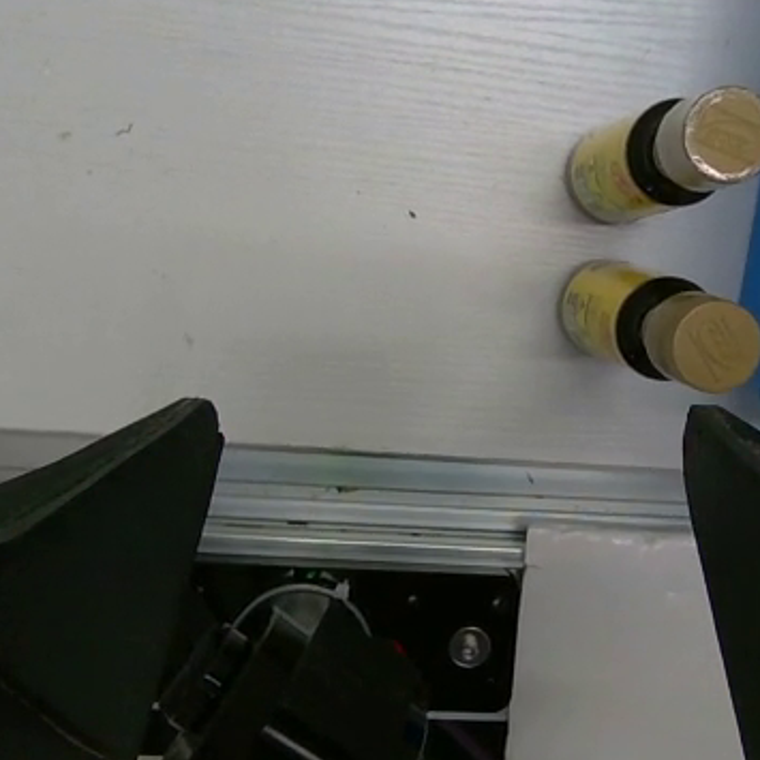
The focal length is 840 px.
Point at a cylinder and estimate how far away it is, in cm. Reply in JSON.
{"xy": [660, 159], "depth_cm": 25.8}
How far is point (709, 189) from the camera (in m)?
0.251
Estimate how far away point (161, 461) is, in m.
0.125
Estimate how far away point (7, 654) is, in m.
0.085
